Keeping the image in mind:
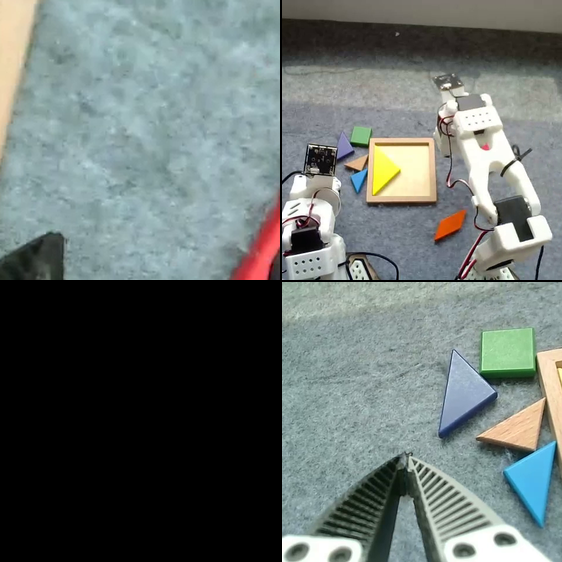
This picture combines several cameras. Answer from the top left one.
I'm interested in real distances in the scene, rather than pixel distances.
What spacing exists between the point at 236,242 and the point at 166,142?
0.131 ft

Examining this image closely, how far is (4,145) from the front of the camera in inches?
6.15

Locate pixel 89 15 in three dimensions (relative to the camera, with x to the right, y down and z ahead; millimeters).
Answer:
(-13, -33, 146)

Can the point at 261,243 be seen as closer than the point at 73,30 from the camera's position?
No

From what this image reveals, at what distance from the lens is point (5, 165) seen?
16.1 cm

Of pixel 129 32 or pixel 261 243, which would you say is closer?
pixel 129 32

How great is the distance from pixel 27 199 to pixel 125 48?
0.179 ft

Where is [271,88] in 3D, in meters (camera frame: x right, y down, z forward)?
(0.036, -0.014, 0.157)

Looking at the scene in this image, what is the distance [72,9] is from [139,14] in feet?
0.058

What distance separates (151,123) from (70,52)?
0.030 meters

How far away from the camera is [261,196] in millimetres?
169

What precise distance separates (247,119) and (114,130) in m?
0.037

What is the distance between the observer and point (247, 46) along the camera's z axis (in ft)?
0.498

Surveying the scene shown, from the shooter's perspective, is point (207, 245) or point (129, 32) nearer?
point (129, 32)

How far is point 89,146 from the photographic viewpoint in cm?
15.9

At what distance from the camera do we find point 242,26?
15.0 cm

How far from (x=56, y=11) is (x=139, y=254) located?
3.07 inches

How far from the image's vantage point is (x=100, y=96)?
6.07 inches

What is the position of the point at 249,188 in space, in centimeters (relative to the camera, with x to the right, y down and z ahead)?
(3.2, 1.4, 16.7)

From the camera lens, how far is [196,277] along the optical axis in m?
0.178

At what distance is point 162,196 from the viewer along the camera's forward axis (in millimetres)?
167
